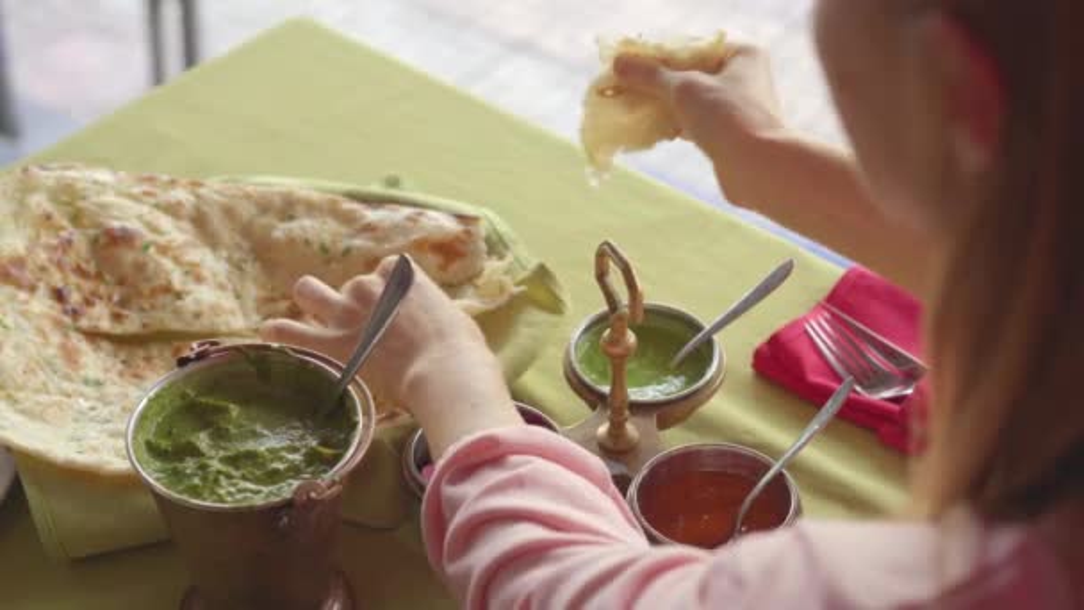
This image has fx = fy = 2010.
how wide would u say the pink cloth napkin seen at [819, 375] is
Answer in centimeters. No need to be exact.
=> about 11 cm
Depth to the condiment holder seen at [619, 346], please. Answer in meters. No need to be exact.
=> about 1.15 m
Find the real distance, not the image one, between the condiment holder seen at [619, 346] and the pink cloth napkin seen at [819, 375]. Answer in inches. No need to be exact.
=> about 7 in
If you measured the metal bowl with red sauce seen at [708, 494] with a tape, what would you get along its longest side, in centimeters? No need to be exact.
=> about 9 cm
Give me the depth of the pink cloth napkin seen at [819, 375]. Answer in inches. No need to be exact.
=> about 50 in
